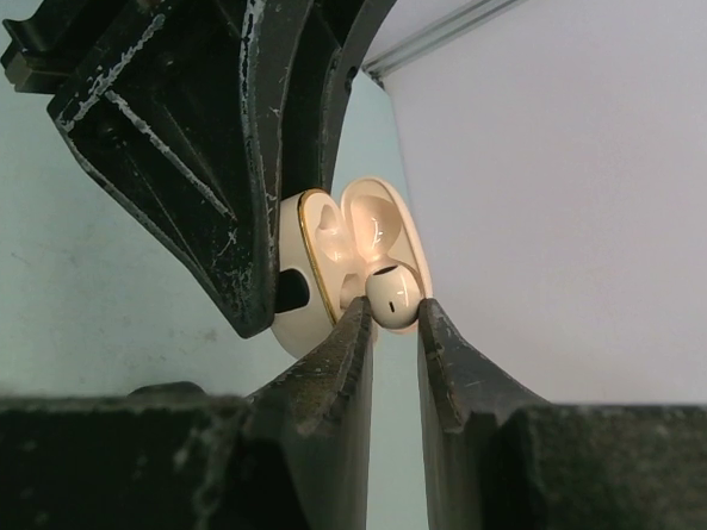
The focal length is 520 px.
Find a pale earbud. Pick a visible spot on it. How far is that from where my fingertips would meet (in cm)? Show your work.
Where the fingertips would meet: at (393, 309), depth ~ 14.9 cm
Pale earbud: at (394, 294), depth ~ 13.9 cm
Forward = object depth - fingertip depth = 13.9 - 14.9 = -1.0 cm
Right of the fingertips ~ 0.0 cm
Down from the fingertips ~ -0.5 cm
Straight-line distance = sqrt(forward**2 + right**2 + down**2) = sqrt((-1.0)**2 + 0.0**2 + (-0.5)**2) = 1.1 cm
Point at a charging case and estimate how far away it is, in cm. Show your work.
Position in the image: (352, 237)
Opposite edges: (277, 285), (413, 223)
Span in pixels = sqrt((413 - 277)**2 + (285 - 223)**2) = 149 px
Physical span ~ 4.6 cm
Depth = focal length * physical span / span in pixels = 520 * 4.6 / 149 = 16.1 cm
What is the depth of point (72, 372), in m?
0.329
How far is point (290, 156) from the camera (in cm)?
16.8
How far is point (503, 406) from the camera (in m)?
0.073
